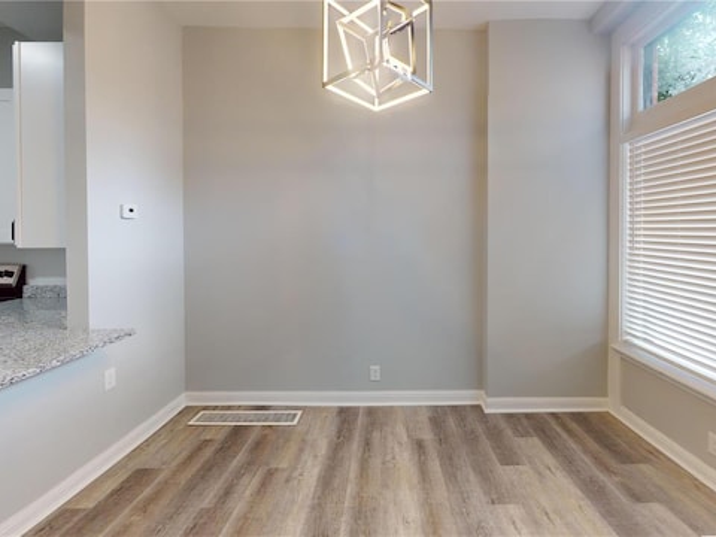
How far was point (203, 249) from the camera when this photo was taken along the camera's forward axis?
11.7 ft

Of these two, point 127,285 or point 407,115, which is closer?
point 127,285

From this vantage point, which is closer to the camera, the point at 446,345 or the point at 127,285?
the point at 127,285

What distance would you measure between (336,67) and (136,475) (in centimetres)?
320

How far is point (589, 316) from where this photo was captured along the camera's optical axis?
319 cm

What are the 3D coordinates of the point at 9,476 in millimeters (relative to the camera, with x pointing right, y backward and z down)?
(-1567, -2028, 944)

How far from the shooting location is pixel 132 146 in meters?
2.88

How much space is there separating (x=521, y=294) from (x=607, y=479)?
55.3 inches

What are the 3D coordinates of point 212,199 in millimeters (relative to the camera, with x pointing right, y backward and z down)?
(-1183, -3536, -572)

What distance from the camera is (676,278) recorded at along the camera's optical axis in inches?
97.5

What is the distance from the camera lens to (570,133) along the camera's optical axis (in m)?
3.17

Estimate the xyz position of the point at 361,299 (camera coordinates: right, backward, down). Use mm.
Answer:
(43, -3481, 256)

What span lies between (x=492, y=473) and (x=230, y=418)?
6.55ft

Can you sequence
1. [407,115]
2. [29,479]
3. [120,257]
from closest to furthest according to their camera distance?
[29,479], [120,257], [407,115]

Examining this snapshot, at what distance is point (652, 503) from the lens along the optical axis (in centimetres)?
204

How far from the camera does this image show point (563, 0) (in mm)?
2882

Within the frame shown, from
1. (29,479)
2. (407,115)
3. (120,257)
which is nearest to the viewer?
(29,479)

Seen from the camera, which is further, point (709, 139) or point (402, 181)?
point (402, 181)

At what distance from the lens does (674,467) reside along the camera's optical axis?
92.0 inches

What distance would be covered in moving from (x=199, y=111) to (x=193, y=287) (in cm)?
144

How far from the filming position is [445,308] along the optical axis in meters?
3.43

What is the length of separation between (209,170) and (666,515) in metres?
3.77

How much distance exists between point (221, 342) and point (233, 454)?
106 centimetres
